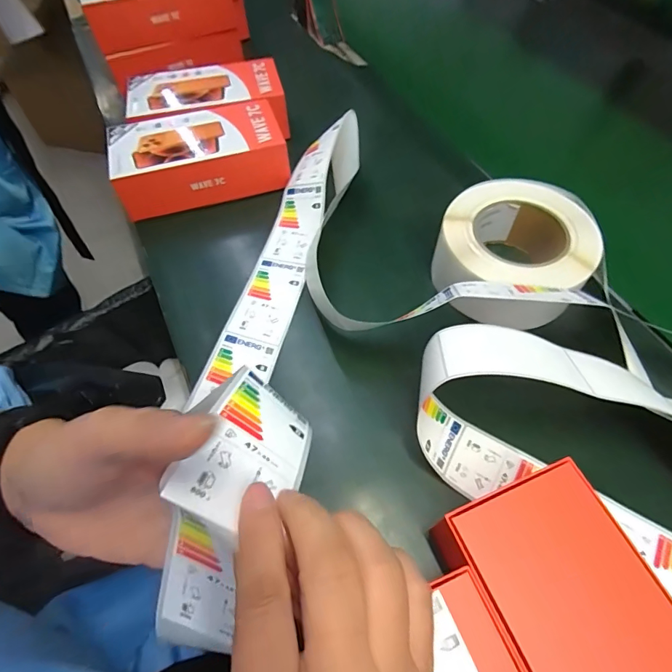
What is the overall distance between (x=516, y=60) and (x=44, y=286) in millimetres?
1692

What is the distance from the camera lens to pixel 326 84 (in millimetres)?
689

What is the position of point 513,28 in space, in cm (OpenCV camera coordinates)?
(60.1, -104.5, 143.2)

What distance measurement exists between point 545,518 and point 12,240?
76.0 cm

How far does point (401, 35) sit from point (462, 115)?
0.460 m

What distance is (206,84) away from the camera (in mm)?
504

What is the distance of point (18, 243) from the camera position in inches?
25.24

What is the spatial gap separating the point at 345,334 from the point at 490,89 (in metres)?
1.732

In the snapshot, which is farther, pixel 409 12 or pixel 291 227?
pixel 409 12

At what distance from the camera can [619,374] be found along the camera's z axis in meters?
0.319

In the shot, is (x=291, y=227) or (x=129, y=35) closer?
(x=291, y=227)

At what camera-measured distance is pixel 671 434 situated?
33.5cm

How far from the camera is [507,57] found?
5.040 ft

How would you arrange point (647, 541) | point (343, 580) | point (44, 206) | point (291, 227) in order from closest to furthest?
point (343, 580)
point (647, 541)
point (291, 227)
point (44, 206)

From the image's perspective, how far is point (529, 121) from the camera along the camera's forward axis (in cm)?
176.6

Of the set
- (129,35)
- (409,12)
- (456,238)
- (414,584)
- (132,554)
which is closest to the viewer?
(414,584)

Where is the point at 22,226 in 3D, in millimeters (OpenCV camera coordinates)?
(-473, -166, 638)

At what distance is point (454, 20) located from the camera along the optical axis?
140.3 centimetres

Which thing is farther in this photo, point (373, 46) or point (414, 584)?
point (373, 46)

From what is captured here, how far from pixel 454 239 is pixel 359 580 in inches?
11.79

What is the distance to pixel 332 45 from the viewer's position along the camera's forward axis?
0.675 m

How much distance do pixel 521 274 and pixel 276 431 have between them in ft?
0.823

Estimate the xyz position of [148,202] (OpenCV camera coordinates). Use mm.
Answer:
(-200, -142, 449)
